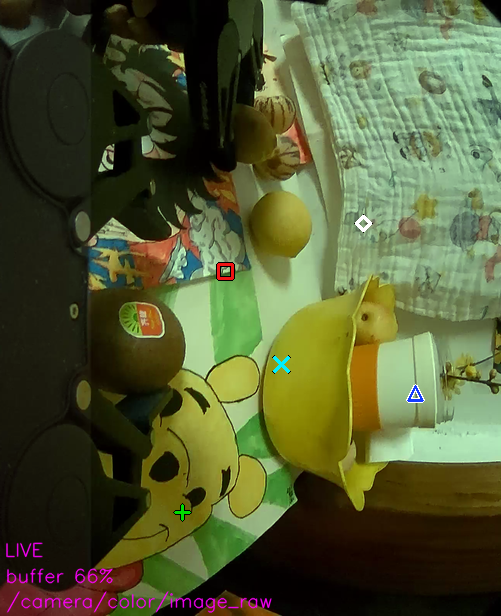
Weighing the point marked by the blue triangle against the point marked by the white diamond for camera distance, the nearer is the point marked by the blue triangle.
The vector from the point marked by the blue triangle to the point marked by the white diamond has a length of 19.3 centimetres.
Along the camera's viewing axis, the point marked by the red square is 22.7 centimetres out.
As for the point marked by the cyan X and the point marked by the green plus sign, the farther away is the point marked by the cyan X.
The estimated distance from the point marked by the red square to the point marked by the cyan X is 8.8 centimetres.
